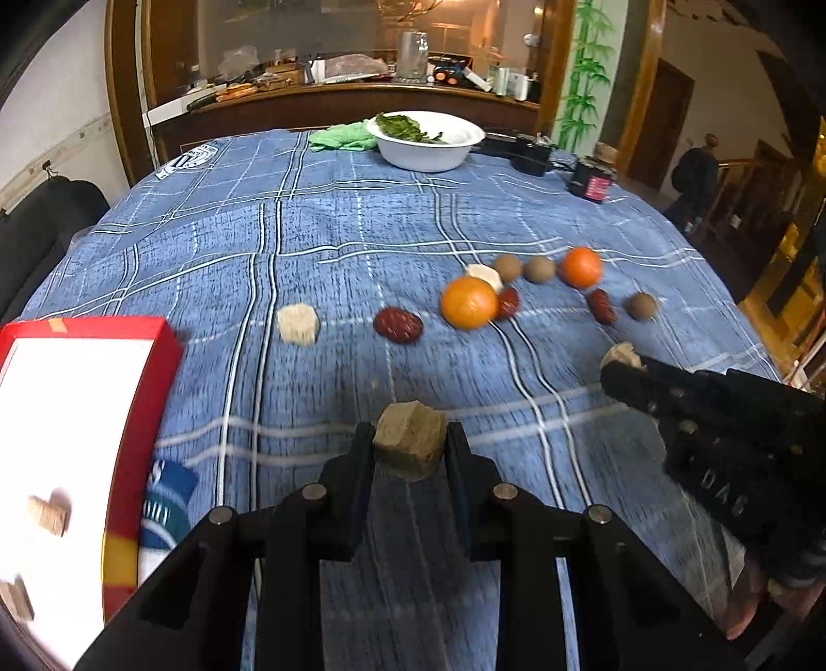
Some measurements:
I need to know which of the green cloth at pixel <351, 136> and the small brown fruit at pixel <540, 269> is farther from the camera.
The green cloth.
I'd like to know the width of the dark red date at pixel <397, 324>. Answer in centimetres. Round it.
2 centimetres.
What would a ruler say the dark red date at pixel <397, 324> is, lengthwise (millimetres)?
26 millimetres.
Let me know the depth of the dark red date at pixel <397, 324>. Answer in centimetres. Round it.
17 centimetres.
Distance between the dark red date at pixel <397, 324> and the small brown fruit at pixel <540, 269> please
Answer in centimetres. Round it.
12 centimetres.
